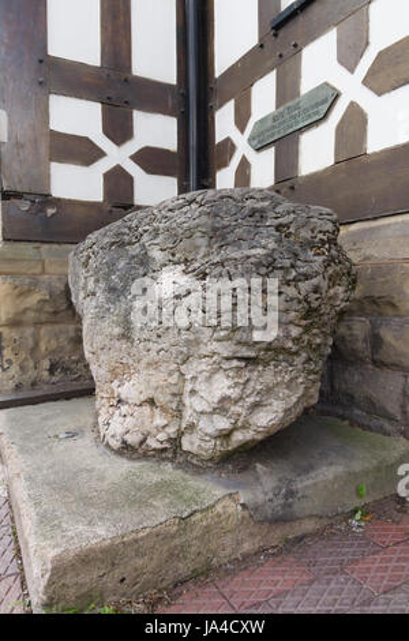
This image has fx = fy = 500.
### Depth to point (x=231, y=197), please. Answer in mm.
Roughly 1473 mm.

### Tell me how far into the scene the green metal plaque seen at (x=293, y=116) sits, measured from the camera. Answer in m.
Roughly 2.100 m.

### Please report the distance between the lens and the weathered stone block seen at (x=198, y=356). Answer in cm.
141.3 cm, roughly.

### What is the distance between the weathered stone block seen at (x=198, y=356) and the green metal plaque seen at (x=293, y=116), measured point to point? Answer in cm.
Approximately 124.2 cm.

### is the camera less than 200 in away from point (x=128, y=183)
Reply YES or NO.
YES

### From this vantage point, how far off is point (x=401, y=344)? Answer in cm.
About 172.9 cm from the camera.

